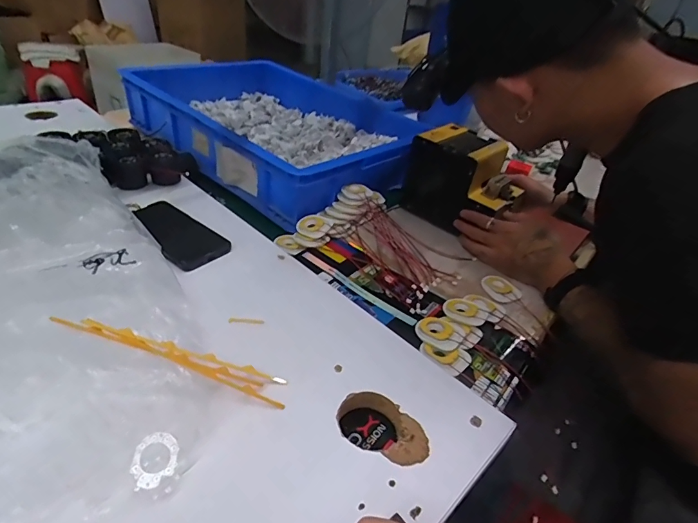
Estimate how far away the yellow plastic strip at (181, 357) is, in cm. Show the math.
Opposite edges: (52, 316), (284, 406)
Real size ≈ 23.0 cm
Apparent size = √((284 - 52)² + (406 - 316)²) = 249 px
Focal length ≈ 420 px
Distance from the camera = focal length × real size / apparent size = 420 × 23.0 / 249 = 38.8 cm
